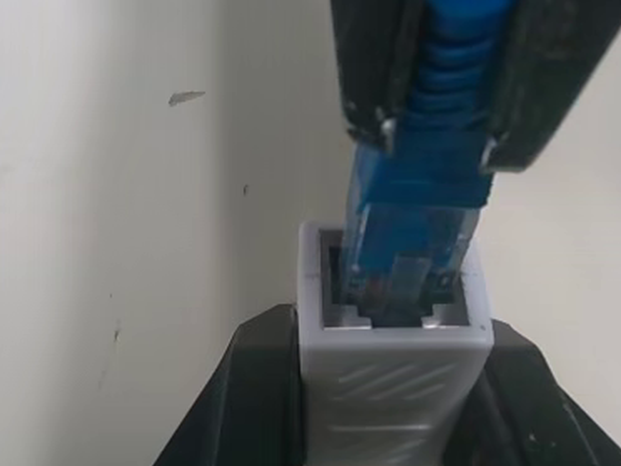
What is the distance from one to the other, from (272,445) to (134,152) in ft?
0.25

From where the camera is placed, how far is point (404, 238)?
0.216 feet

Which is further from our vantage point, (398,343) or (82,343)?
(82,343)

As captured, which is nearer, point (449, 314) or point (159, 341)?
point (449, 314)

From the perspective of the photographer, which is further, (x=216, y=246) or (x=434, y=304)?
(x=216, y=246)

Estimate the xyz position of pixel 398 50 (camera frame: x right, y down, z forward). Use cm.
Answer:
(0.7, -1.5, 5.4)

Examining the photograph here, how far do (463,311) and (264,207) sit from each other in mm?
54

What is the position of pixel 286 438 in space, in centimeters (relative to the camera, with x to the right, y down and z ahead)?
(-0.2, 2.0, 6.4)

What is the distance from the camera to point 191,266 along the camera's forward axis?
0.11 metres

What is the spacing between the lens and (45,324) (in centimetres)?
10.5

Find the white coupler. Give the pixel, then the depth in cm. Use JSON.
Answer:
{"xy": [391, 368], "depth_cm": 7.2}

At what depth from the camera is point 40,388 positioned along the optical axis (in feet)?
0.32

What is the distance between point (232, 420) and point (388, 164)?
30 millimetres

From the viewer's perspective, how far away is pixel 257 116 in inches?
5.12

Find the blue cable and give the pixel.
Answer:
[431,149]

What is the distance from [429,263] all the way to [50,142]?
0.287ft

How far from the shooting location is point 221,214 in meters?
0.12

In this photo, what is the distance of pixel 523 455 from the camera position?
0.206ft

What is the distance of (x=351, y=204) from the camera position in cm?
7.0
